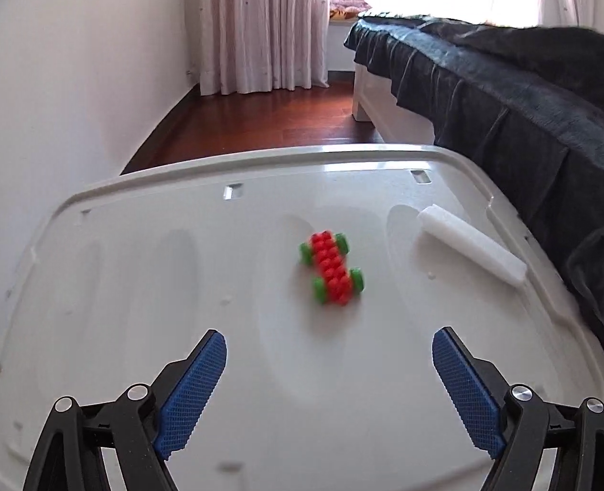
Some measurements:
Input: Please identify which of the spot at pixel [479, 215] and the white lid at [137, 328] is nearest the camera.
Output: It's the white lid at [137, 328].
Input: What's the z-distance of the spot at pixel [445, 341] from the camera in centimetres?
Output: 9.0 centimetres or so.
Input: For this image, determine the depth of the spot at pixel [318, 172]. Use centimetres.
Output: It's 34.9 centimetres away.
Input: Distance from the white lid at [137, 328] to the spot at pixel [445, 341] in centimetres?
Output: Around 22.9 centimetres.
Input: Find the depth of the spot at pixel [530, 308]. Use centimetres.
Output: It's 20.3 centimetres away.
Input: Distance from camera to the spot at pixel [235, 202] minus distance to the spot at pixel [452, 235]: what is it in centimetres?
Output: By about 6.8 centimetres.
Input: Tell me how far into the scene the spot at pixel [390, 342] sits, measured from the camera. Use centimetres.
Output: 19.9 centimetres from the camera.
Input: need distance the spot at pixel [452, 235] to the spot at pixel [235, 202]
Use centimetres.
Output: Around 22.6 centimetres.
